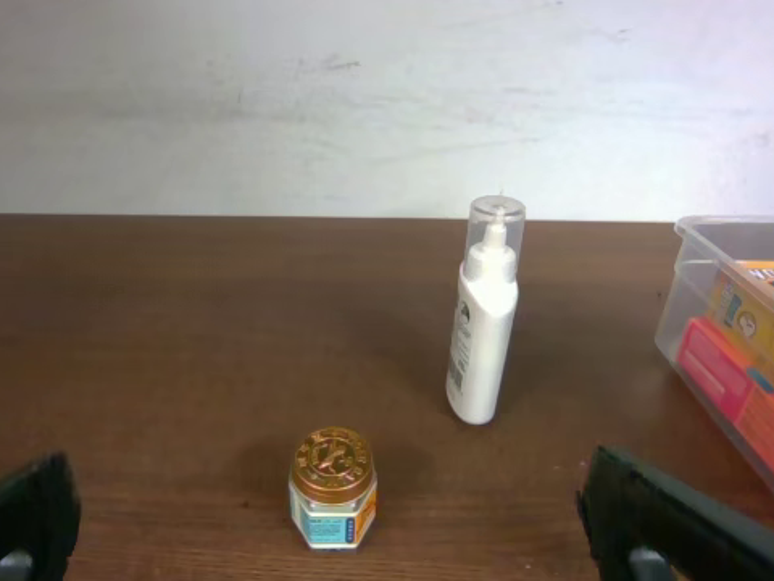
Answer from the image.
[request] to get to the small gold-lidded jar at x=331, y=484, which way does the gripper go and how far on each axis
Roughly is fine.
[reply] 0.00 m left, then 0.12 m down, then 0.11 m forward
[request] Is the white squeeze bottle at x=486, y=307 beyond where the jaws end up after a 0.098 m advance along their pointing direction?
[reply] Yes
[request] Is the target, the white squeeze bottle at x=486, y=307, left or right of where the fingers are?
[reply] Right
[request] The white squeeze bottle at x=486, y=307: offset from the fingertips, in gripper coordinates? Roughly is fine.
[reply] 0.08 m right, then 0.07 m down, then 0.19 m forward
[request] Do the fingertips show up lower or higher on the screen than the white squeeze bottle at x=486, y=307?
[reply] Lower
